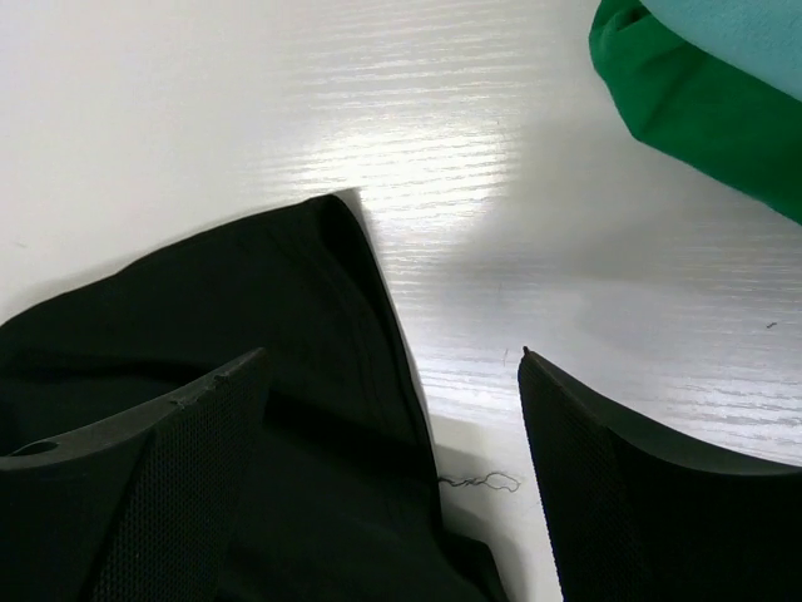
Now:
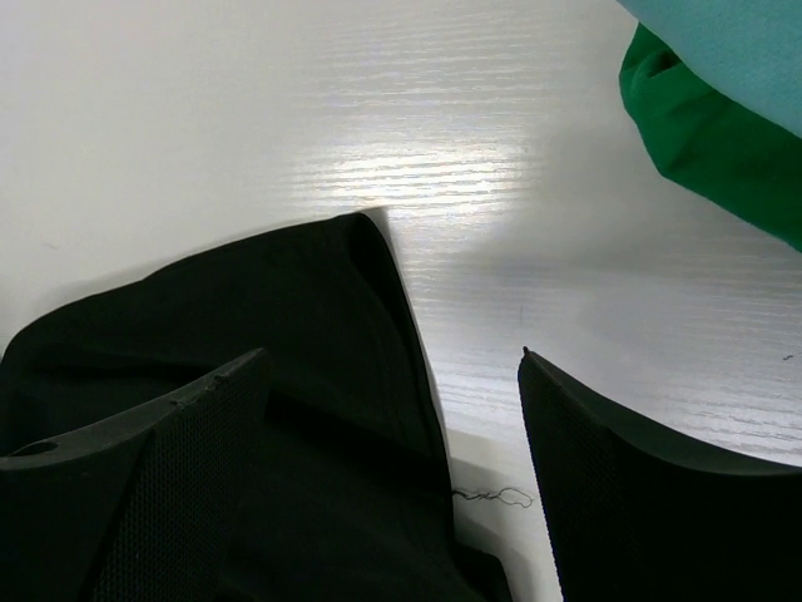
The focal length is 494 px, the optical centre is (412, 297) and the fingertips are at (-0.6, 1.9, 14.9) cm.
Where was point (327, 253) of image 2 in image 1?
[300, 238]
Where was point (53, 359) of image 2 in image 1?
[25, 360]
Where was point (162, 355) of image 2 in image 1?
[138, 352]
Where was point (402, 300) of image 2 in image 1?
[379, 284]
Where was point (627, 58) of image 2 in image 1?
[596, 19]
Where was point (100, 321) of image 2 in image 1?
[73, 320]
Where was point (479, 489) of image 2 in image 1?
[465, 475]
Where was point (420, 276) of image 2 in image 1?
[396, 258]
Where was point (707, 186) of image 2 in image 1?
[683, 149]
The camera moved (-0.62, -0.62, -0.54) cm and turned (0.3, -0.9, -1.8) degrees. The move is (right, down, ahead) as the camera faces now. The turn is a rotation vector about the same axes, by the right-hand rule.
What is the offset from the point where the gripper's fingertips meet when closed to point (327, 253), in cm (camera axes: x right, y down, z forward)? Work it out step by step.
In image 1: (300, 238)
Lens distortion: small
Without the rotation = (300, 238) rotated by (-0.3, 0.9, 1.8) degrees = (310, 237)
Shift in x = 310 - 327 = -17 px
Pixels from centre = 310 - 412 = -102 px
Depth = (focal length * move right - pixels from centre * move ahead) / shift = (494 * (-0.62) - (-102) * (-0.54)) / (-17) = (-306.28 - 55.08) / (-17) = -361.36 / (-17) = 21.3 cm
Right of the camera = (x - centre x) * depth / focal length = (327 - 412) * 21.3 / 494 = -3.7 cm
Down from the camera = (y - centre y) * depth / focal length = (253 - 297) * 21.3 / 494 = -1.9 cm
From the fingertips = (right, down, depth) - fingertips = (-3.7, -1.9, 21.3) - (-0.6, 1.9, 14.9) = (-3.1, -3.8, 6.4) cm
Between the fingers? no
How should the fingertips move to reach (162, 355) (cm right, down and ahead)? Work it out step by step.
In image 1: (138, 352)
Lens distortion: small
Without the rotation = (138, 352) rotated by (-0.3, 0.9, 1.8) degrees = (146, 346)
Shift in x = 146 - 162 = -16 px
Pixels from centre = 146 - 412 = -266 px
Depth = (focal length * move right - pixels from centre * move ahead) / shift = (494 * (-0.62) - (-266) * (-0.54)) / (-16) = (-306.28 - 143.64) / (-16) = -449.92 / (-16) = 28.1 cm
Right of the camera ≈ -14.4 cm
Down from the camera ≈ 3.3 cm
From the fingertips = (right, down, depth) - fingertips = (-14.4, 3.3, 28.1) - (-0.6, 1.9, 14.9) = (-13.8, 1.4, 13.2) cm
Between the fingers? no
